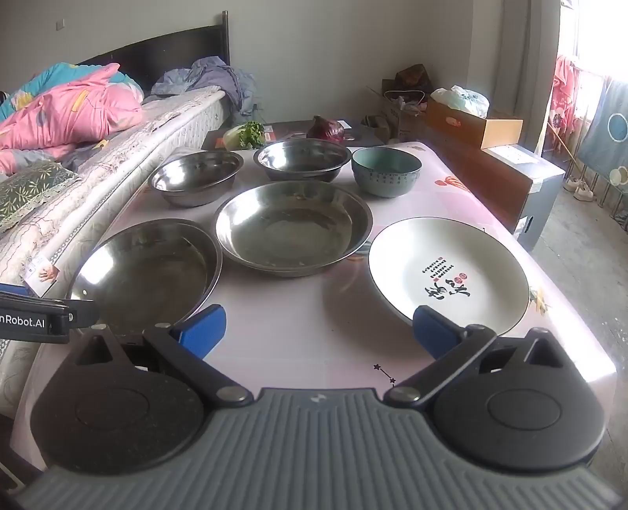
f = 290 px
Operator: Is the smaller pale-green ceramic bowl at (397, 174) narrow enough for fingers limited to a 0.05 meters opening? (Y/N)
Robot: N
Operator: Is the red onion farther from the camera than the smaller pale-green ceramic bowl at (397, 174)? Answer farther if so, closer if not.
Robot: farther
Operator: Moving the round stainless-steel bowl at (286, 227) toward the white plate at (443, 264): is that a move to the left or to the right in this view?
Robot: right
